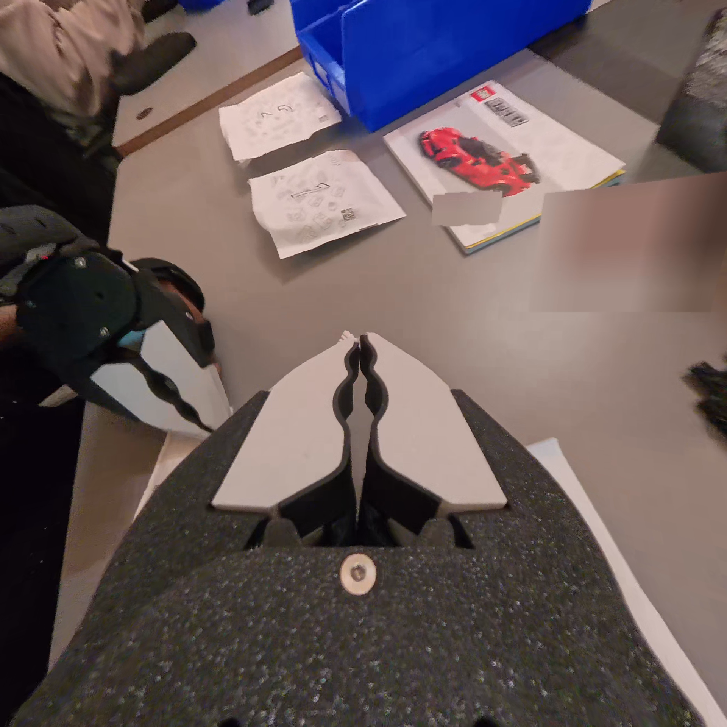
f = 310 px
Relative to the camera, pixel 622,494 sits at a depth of 159 mm.
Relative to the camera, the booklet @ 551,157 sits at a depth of 257 mm.
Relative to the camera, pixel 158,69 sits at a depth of 604 mm.
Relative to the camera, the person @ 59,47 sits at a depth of 607 mm.
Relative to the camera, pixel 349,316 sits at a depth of 256 mm.
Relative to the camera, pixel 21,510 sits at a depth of 235 mm.
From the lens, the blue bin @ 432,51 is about 306 mm away.
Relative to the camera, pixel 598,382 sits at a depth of 184 mm.
